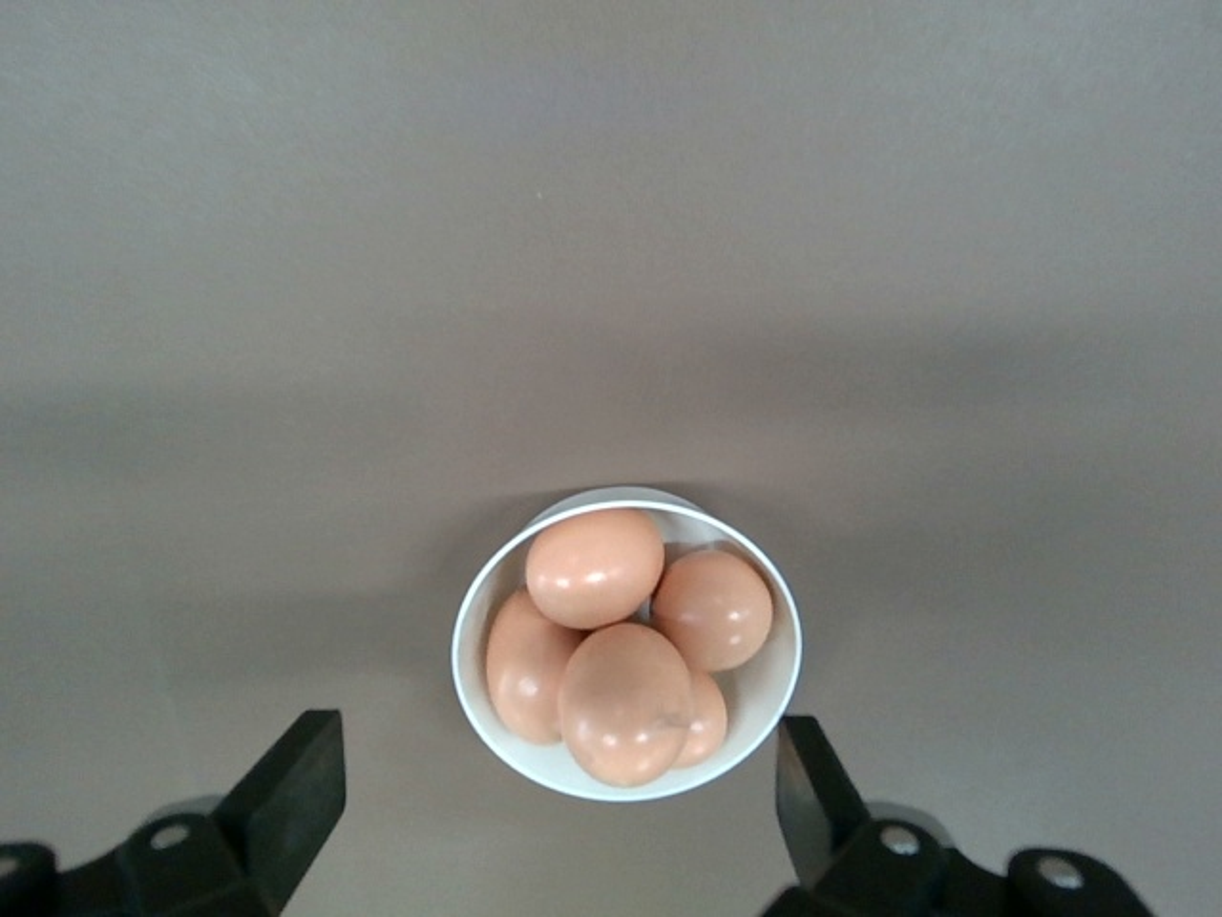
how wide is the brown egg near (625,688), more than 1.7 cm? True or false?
true

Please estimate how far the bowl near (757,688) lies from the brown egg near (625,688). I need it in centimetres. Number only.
6.7

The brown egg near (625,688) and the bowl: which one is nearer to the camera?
brown egg

